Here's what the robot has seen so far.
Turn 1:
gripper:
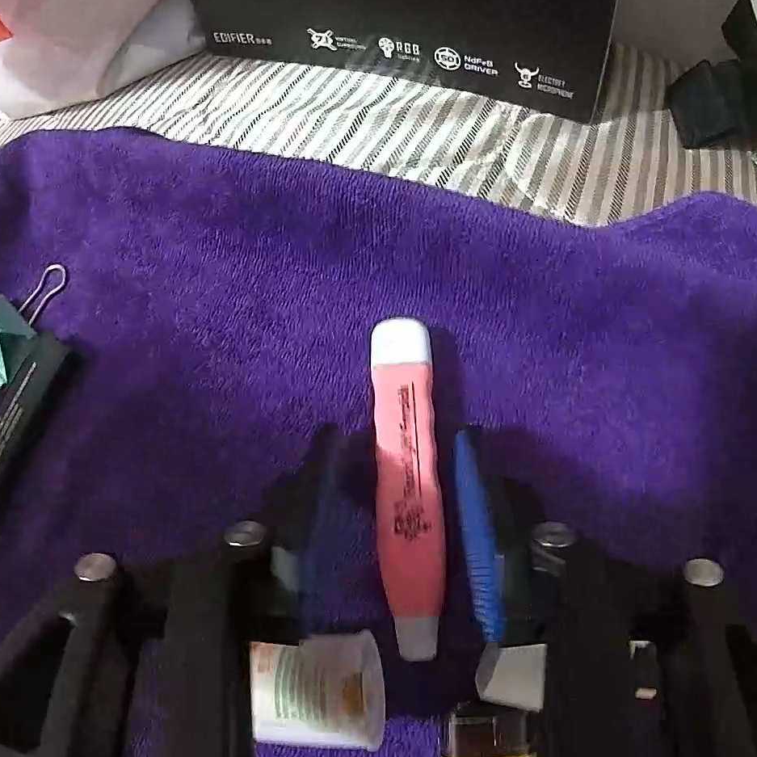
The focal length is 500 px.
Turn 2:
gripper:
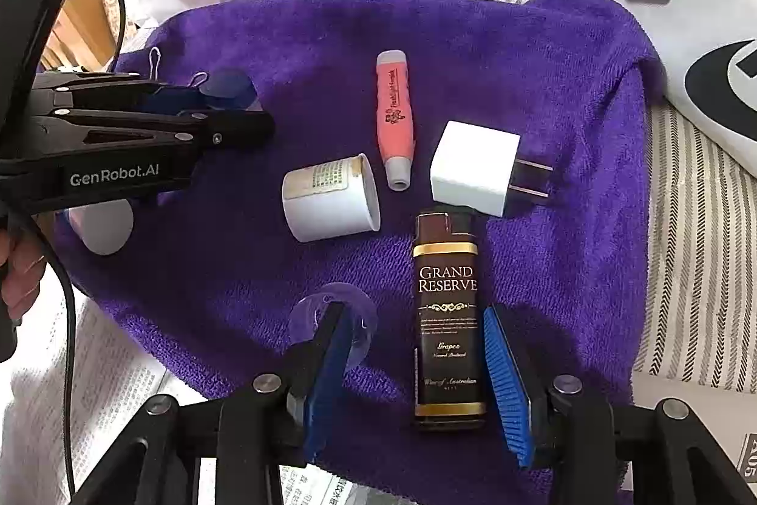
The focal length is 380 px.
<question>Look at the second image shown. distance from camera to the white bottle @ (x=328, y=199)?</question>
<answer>It's 12.8 cm away.</answer>
